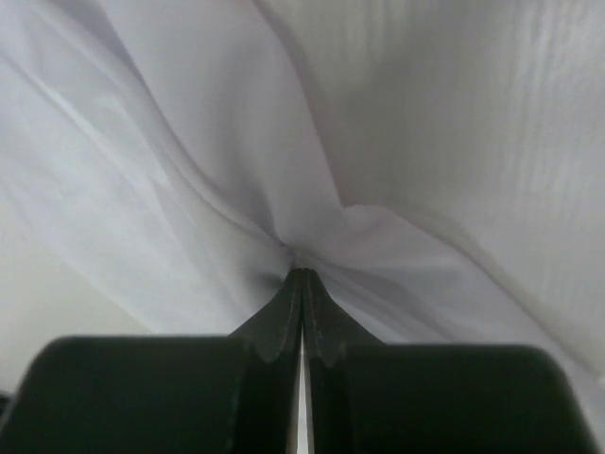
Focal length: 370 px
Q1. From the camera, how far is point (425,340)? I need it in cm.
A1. 15.4 cm

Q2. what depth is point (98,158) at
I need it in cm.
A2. 14.6 cm

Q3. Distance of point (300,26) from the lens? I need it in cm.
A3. 12.6 cm

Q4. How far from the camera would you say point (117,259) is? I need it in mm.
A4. 163 mm

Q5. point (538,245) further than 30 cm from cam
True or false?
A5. false

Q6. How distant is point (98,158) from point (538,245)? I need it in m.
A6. 0.180 m

